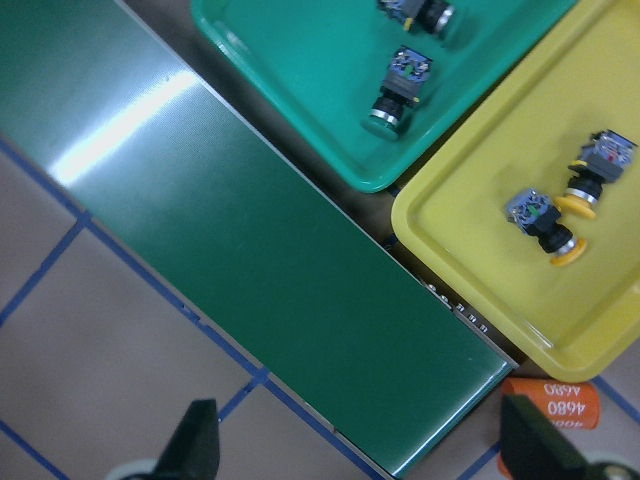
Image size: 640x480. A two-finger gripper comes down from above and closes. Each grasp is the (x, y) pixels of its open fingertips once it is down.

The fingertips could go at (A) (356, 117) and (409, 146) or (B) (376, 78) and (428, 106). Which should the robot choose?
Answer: B

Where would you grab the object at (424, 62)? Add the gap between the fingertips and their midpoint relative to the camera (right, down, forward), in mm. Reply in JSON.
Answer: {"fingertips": [[370, 83], [427, 113]], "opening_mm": 60, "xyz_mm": [70, -130, 426]}

